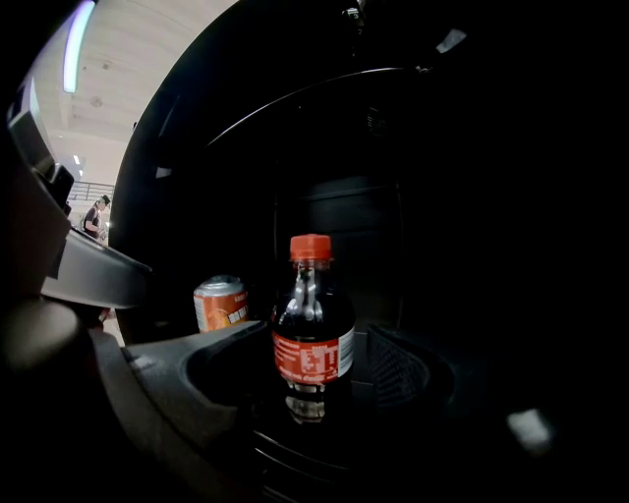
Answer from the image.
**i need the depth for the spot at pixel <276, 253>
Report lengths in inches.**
14.1 in

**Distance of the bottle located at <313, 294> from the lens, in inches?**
3.5 in

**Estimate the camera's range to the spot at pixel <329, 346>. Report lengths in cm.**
8.3 cm

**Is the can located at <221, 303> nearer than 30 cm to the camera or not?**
yep

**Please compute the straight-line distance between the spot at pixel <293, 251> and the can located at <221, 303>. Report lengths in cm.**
10.4 cm

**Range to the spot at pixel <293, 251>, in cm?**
10.3 cm

